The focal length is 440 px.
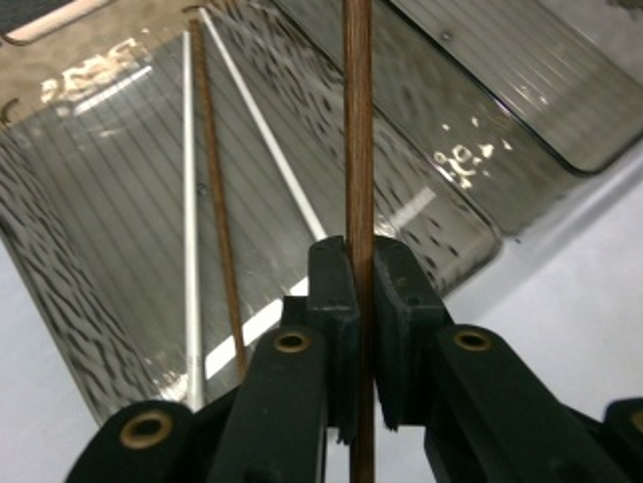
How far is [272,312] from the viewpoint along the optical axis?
22.7 cm

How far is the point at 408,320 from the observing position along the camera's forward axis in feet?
0.249

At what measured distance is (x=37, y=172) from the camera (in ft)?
0.835

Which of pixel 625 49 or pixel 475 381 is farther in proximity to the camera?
pixel 625 49

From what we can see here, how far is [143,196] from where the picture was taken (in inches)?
9.84

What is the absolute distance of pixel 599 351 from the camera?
22.5 centimetres

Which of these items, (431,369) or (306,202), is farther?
(306,202)

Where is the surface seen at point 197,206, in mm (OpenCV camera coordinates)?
(-70, -20, 248)

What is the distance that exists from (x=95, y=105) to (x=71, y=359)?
0.184 m

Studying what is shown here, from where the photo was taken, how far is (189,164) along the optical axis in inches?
9.99

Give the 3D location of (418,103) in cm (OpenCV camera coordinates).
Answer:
(5.2, -7.3, 23.2)

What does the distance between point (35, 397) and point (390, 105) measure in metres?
0.244

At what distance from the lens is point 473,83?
7.48 inches

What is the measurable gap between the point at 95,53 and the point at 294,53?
0.131m

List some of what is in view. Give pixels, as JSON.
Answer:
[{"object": "dark wooden chopstick", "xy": [356, 129]}]

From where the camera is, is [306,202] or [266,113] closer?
[306,202]

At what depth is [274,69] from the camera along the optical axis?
27.7cm

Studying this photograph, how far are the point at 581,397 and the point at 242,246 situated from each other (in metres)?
0.191
